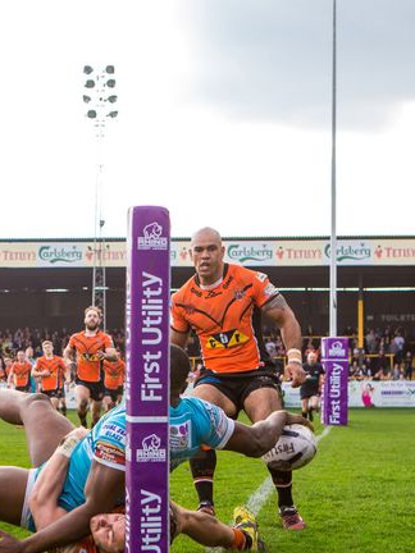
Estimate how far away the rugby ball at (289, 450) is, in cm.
602.7
